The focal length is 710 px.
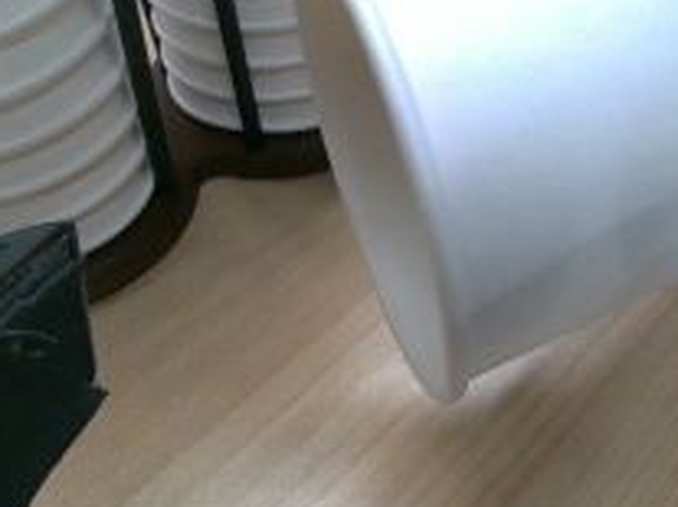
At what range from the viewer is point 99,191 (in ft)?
0.696

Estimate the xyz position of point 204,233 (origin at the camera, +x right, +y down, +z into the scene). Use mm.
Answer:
(-45, -7, 244)

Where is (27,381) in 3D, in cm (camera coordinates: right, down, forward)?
(-3.5, 1.5, 8.2)

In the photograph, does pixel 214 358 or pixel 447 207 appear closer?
pixel 447 207

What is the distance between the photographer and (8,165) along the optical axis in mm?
190

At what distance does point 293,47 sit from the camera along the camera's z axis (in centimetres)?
23.2

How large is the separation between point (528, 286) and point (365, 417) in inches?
4.07

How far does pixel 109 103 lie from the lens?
0.669ft

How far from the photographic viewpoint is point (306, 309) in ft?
0.728

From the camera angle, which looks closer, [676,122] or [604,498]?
[676,122]

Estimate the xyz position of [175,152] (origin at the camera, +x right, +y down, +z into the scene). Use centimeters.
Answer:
(-5.8, -3.6, 25.4)

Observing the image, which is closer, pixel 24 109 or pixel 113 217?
pixel 24 109

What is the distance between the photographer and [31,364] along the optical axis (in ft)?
0.271

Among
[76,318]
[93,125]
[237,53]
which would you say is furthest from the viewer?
[237,53]

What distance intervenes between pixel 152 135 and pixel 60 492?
10.6cm

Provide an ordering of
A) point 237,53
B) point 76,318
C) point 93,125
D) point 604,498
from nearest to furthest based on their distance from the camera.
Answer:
point 76,318, point 604,498, point 93,125, point 237,53

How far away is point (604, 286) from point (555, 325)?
0.033ft

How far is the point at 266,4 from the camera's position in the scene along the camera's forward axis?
22.0 centimetres

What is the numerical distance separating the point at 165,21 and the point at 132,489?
0.150 meters

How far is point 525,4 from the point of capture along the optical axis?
100 mm

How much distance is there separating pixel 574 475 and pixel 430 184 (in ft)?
0.404

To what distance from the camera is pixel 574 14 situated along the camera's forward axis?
0.332 ft

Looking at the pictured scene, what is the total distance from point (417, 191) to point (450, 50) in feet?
0.065
